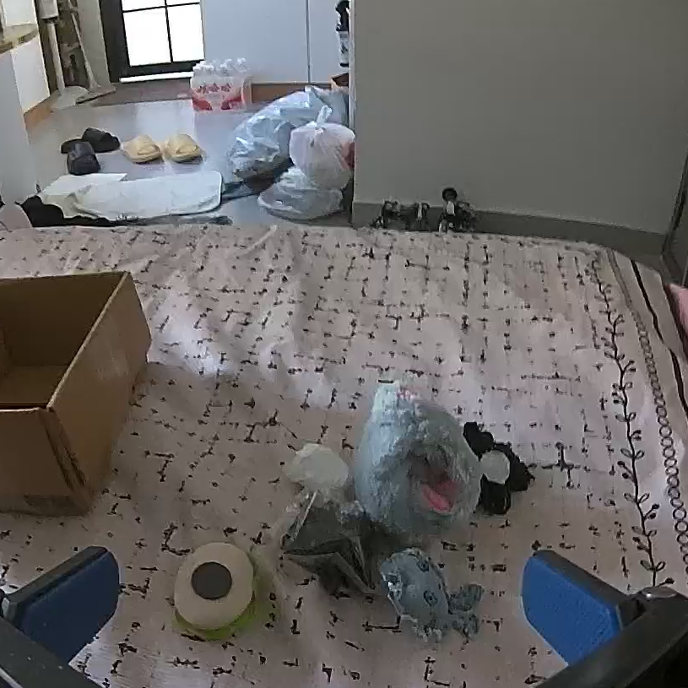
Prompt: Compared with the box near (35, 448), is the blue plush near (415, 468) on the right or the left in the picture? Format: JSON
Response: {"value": "right"}

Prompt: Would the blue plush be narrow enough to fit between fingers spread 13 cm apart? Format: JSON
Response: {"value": true}

